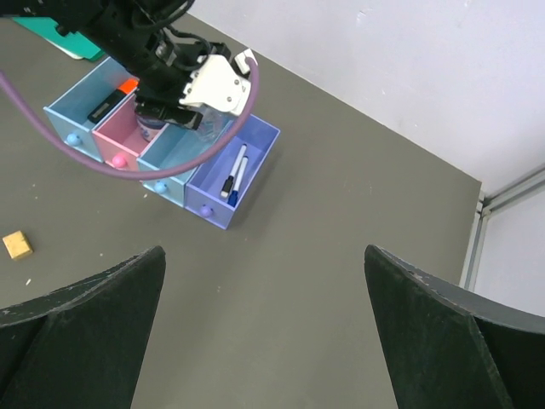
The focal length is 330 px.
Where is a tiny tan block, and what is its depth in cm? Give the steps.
Pixel: (15, 243)
Opposite edges: (12, 234), (23, 257)
Apparent size = √((23 − 12)² + (257 − 234)²) = 25 px
True size ≈ 3.5 cm
Distance = focal length × true size ÷ apparent size = 330 × 3.5 ÷ 25 = 46.2 cm
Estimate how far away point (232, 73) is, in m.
0.346
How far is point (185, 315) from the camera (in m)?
0.450
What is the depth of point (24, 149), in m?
0.500
